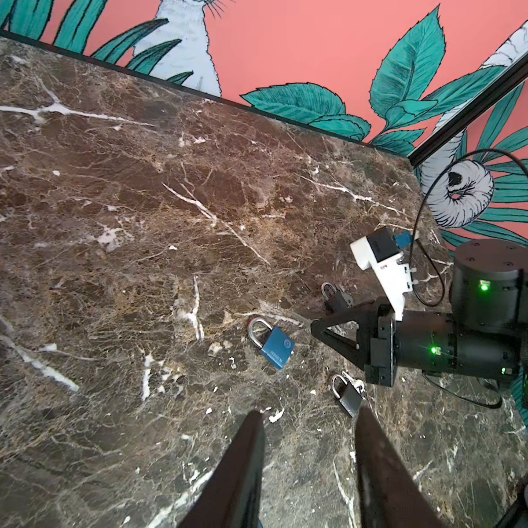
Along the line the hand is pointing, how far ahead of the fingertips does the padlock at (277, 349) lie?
21 centimetres
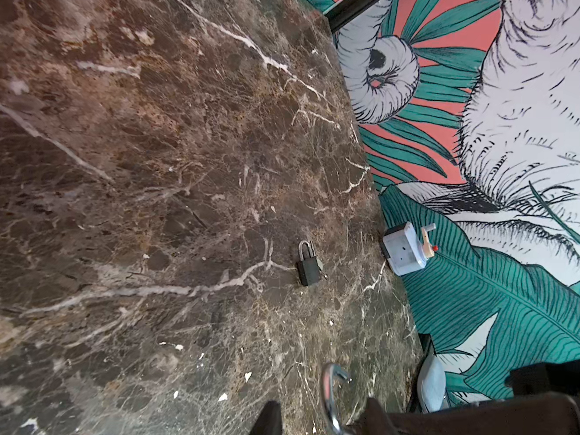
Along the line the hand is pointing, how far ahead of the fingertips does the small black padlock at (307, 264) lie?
24 centimetres
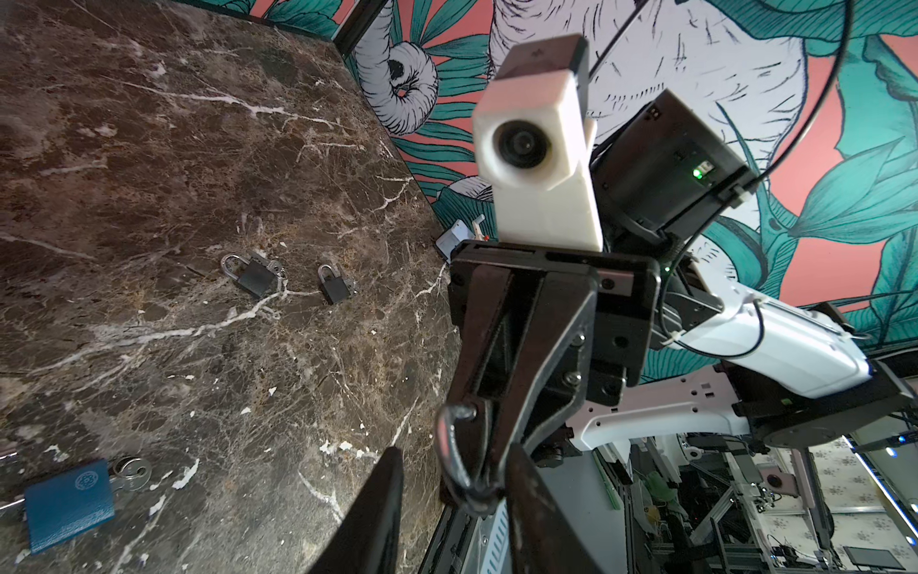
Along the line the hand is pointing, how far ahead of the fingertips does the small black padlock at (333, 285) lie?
31 centimetres
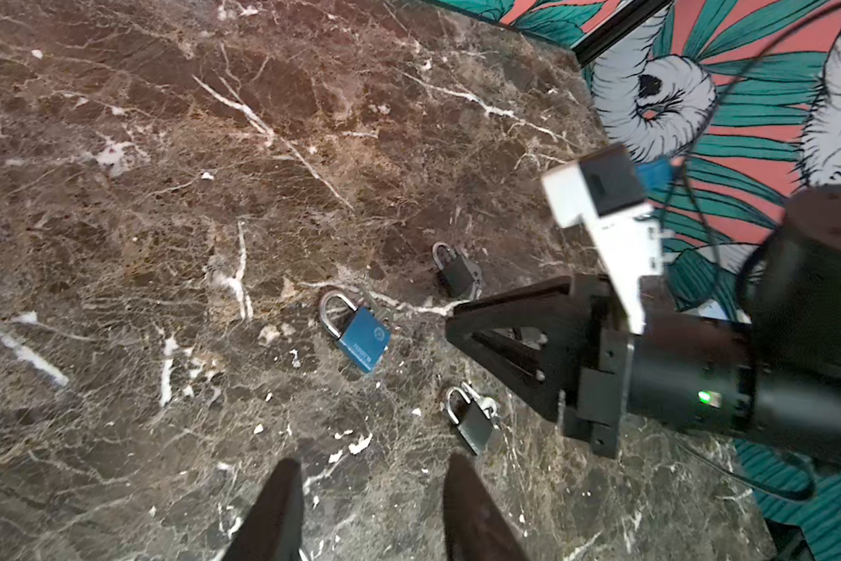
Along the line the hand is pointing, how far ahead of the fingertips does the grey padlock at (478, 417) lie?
22 centimetres
